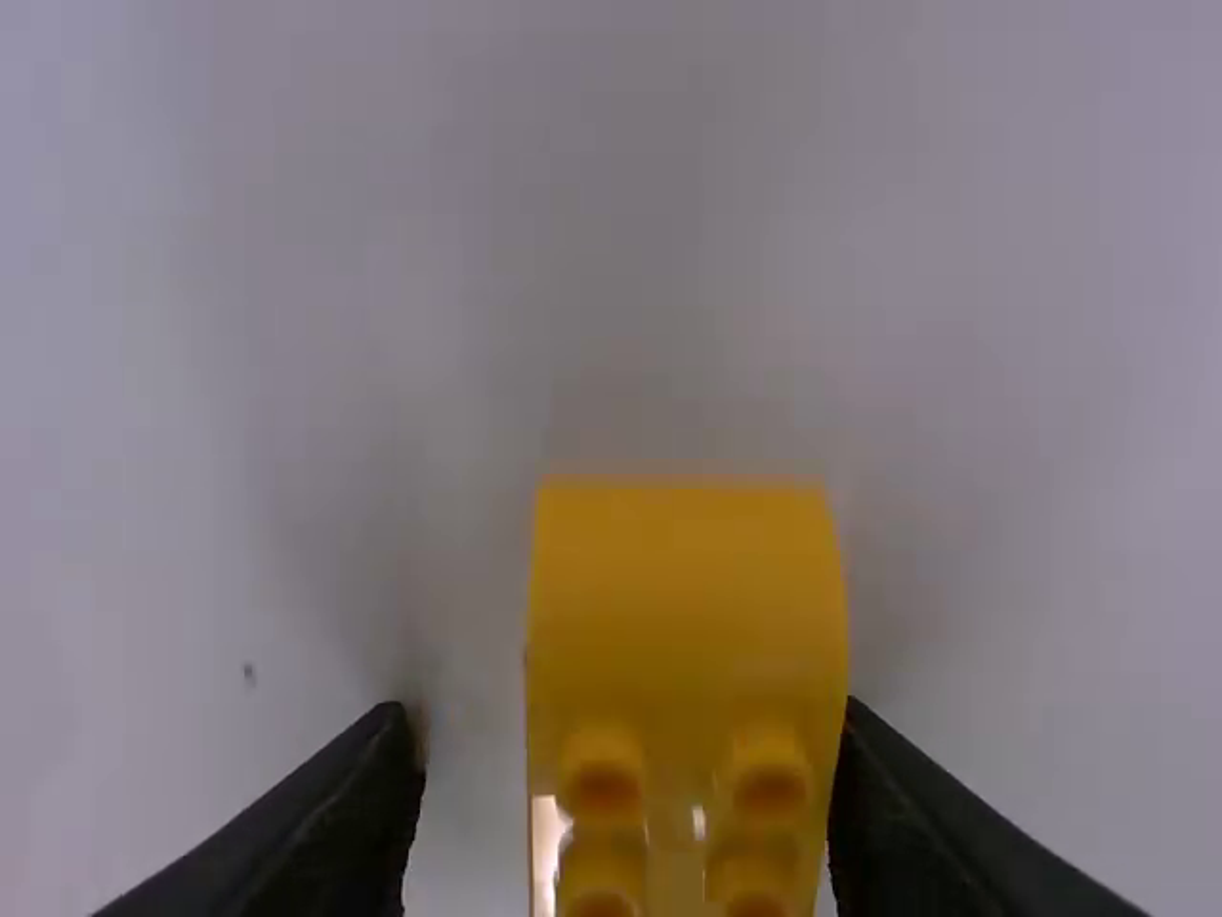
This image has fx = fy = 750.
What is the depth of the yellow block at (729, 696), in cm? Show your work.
Real size: about 3.1 cm
Endpoints: (526, 696), (846, 696)
Size in the image = 846 - 526 = 320 px
Depth = focal length * real size / size in the image = 750 * 3.1 / 320 = 7.3 cm
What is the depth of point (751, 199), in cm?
7.6
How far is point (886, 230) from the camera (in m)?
0.077
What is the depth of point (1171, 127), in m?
0.074
